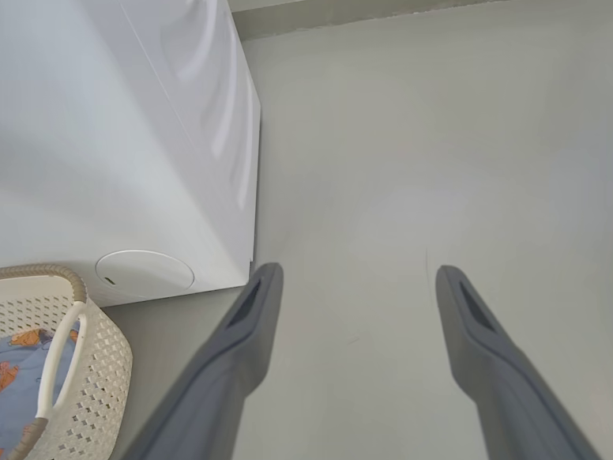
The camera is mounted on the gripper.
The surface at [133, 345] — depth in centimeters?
52.8
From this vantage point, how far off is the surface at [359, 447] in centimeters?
39.3
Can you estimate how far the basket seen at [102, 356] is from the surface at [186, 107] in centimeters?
27.2
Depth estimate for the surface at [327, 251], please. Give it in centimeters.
54.6
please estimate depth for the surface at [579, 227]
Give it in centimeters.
48.2
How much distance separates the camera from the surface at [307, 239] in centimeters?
56.7
